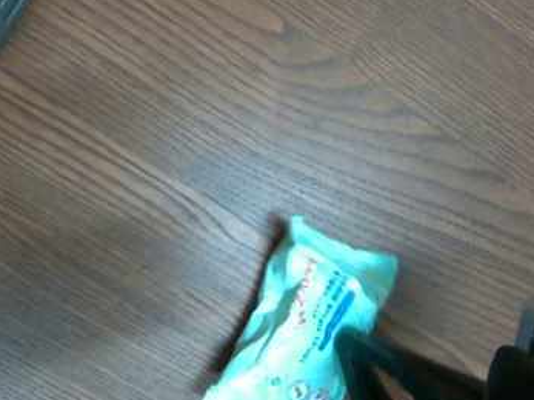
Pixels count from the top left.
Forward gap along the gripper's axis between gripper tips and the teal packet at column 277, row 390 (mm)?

roughly 132 mm

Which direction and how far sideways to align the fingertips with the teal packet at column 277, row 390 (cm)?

right 3.2 cm

